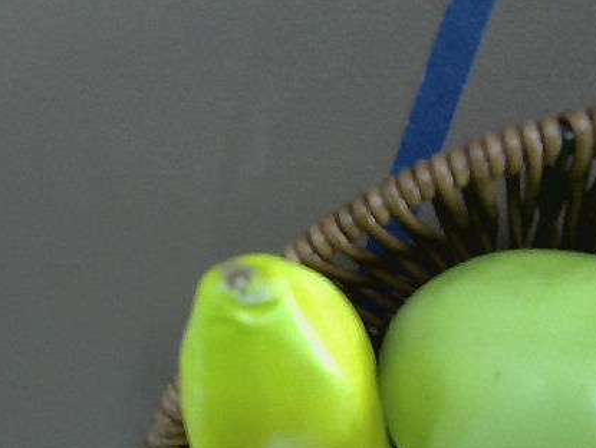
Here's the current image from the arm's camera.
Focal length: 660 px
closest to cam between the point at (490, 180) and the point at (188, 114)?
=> the point at (490, 180)
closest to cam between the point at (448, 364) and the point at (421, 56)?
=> the point at (448, 364)
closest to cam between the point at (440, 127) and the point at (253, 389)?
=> the point at (253, 389)
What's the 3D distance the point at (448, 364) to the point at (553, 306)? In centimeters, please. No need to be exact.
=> 2 centimetres
